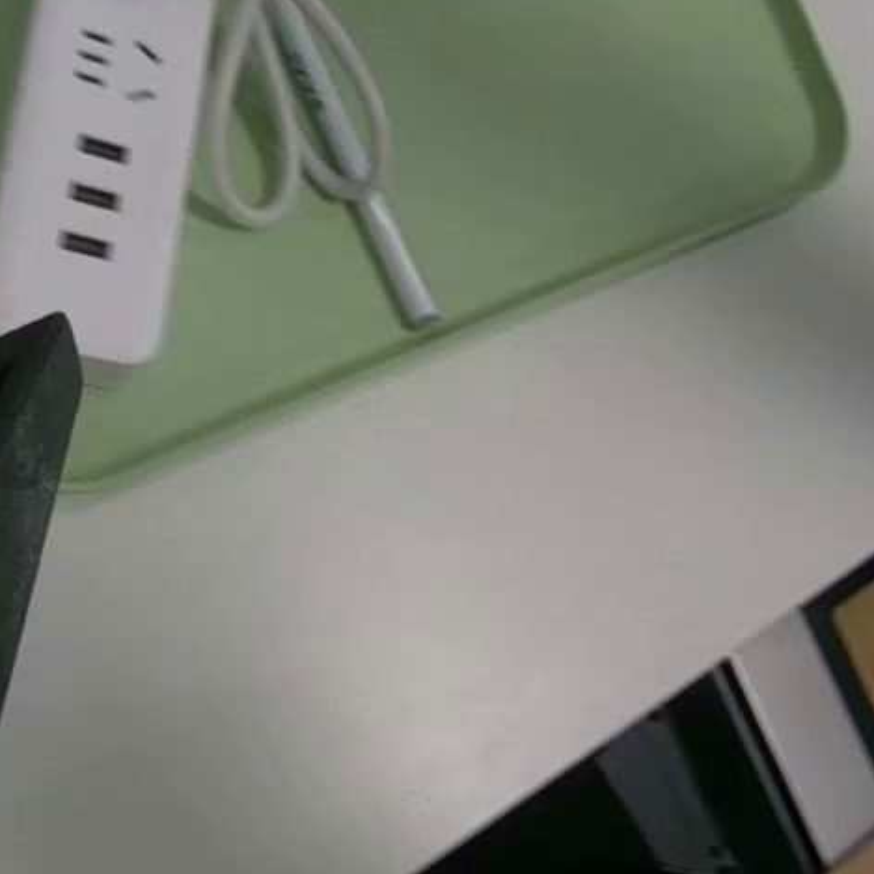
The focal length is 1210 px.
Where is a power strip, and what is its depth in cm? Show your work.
Location: (103, 125)
Edges: (30, 22), (205, 59)
Size in pixels = √((205 - 30)² + (59 - 22)²) = 179 px
Actual size ≈ 4.8 cm
Depth = focal length · actual size / size in pixels = 1210 · 4.8 / 179 = 32.4 cm
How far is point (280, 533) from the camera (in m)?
0.360
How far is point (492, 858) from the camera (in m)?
0.478
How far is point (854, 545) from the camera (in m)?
0.472
